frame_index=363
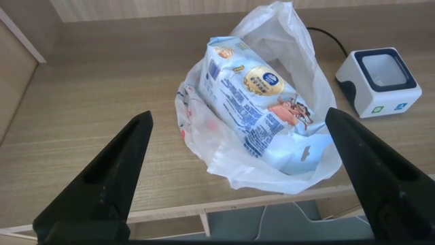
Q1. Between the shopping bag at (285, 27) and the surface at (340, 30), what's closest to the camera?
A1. shopping bag at (285, 27)

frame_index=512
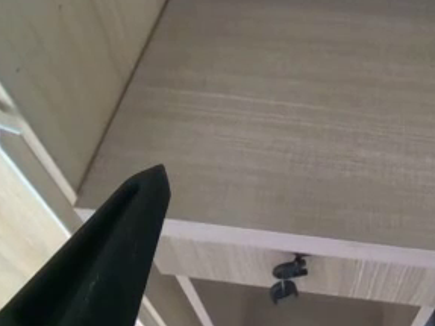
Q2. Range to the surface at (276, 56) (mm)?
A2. 475

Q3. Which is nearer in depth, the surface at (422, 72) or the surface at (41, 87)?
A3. surface at (41, 87)

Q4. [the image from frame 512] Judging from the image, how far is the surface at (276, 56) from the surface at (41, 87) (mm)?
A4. 212

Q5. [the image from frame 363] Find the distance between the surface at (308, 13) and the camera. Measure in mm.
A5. 583

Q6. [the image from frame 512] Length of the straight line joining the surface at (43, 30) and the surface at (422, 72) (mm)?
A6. 312

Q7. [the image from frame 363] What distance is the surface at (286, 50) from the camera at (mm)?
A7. 417

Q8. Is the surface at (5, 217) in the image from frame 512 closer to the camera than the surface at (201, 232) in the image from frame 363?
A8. yes

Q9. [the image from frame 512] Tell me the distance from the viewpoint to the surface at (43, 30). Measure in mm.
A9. 355

